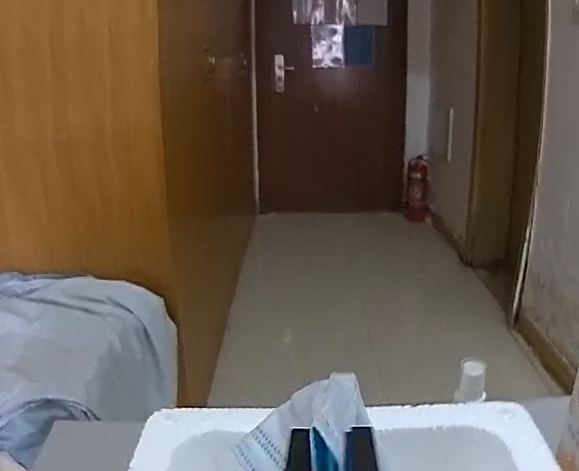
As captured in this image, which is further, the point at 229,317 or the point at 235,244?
the point at 235,244

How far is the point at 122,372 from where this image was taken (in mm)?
1122

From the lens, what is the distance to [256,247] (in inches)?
128.19

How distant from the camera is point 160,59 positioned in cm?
123.1

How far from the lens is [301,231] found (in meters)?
3.539

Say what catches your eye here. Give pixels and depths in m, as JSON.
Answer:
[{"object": "white foam box", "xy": [511, 440], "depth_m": 0.211}, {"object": "light blue face mask", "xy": [325, 409], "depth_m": 0.107}]

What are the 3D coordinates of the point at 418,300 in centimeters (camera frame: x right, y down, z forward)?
(60.5, 30.2, 250.3)

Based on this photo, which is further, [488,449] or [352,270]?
[352,270]

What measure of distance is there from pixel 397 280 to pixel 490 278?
0.501 meters

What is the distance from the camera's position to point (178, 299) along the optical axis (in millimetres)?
1420

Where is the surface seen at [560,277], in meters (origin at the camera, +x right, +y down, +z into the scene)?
(0.979, 0.135, 1.805)

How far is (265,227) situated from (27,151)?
2423 mm

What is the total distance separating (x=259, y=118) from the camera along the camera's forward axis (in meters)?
3.756

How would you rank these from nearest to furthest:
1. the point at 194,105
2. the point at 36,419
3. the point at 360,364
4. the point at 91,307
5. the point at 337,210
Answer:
the point at 36,419 → the point at 91,307 → the point at 194,105 → the point at 360,364 → the point at 337,210

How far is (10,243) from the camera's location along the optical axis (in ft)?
4.465

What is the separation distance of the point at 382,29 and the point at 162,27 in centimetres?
267.1

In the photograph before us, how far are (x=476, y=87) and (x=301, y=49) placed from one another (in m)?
1.400

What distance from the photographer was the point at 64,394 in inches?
37.54
